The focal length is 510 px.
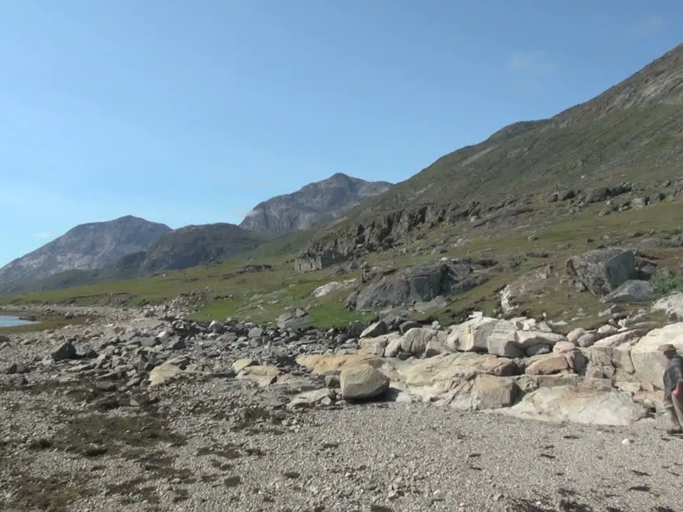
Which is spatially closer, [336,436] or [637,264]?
[336,436]

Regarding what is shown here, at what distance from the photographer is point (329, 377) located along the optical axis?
2844 centimetres

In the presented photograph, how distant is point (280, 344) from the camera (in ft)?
140

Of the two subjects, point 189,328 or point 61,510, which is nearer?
point 61,510

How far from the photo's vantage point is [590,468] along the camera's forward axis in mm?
15901

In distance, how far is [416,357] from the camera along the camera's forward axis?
32073 mm

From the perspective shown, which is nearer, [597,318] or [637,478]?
[637,478]

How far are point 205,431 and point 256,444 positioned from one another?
3115 mm

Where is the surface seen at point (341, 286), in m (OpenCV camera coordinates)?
(-0.12, 3.95, 64.96)

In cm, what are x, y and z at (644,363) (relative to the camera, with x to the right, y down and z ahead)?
(1230, 438, 2160)

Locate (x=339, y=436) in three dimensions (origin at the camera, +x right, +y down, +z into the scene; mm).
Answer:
(-120, 6986, 19847)

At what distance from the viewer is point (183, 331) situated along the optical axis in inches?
2079

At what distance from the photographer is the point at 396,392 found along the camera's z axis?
2626 centimetres

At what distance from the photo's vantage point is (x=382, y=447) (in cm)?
1841

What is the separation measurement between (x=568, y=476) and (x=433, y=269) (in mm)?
35603

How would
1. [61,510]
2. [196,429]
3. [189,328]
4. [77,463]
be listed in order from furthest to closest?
[189,328] → [196,429] → [77,463] → [61,510]

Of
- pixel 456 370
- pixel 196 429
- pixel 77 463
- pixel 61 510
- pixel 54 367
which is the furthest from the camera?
pixel 54 367

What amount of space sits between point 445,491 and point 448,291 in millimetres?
34539

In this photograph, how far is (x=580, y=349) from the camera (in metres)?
24.4

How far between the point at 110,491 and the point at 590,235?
63938 millimetres

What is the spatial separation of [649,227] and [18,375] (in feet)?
214

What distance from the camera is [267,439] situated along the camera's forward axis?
19.8 meters

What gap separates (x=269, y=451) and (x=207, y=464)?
2.27 m
